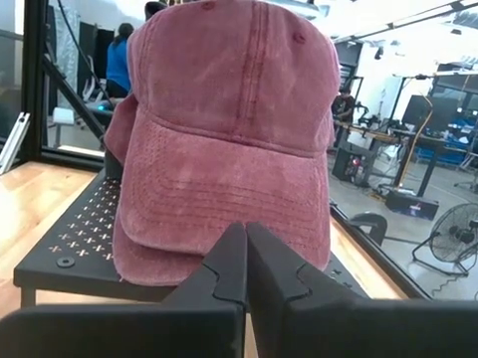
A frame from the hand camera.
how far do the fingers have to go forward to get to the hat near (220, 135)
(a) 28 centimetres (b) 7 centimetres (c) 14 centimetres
b
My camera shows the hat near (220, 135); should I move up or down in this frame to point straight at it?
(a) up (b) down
a
